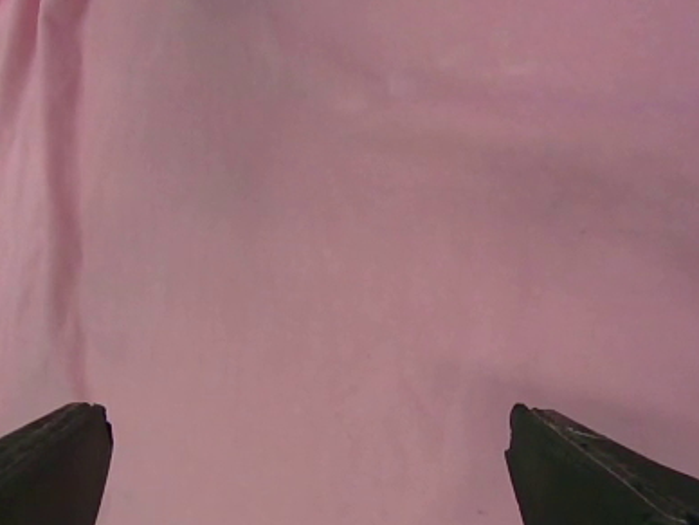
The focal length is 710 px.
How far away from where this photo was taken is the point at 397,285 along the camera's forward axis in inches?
10.12

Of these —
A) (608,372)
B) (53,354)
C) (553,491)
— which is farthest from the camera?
(53,354)

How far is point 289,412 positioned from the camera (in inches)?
11.64

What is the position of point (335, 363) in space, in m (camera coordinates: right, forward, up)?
(-0.006, 0.278, -0.040)

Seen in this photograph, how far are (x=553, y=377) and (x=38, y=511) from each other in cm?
16.4

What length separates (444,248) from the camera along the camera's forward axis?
24.4 centimetres

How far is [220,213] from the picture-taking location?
0.308m

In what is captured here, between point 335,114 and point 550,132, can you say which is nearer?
point 550,132

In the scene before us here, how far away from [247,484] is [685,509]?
10.09 inches

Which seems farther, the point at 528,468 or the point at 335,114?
the point at 335,114

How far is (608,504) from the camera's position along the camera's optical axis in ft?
0.321

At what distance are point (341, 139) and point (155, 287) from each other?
0.131 meters

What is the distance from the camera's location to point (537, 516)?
12.7cm

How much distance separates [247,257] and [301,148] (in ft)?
0.177

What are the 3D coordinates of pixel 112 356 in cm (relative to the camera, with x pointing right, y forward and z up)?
(-12.6, 36.9, -5.0)

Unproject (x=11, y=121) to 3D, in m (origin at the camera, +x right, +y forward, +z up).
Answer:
(-0.196, 0.404, 0.082)

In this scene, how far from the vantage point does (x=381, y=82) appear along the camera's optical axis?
252 millimetres

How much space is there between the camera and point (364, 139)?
0.849ft

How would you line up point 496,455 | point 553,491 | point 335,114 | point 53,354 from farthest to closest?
point 53,354
point 335,114
point 496,455
point 553,491

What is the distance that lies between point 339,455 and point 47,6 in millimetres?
275

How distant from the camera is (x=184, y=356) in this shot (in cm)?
33.3

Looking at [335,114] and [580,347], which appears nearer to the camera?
[580,347]

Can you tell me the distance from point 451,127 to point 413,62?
0.027m
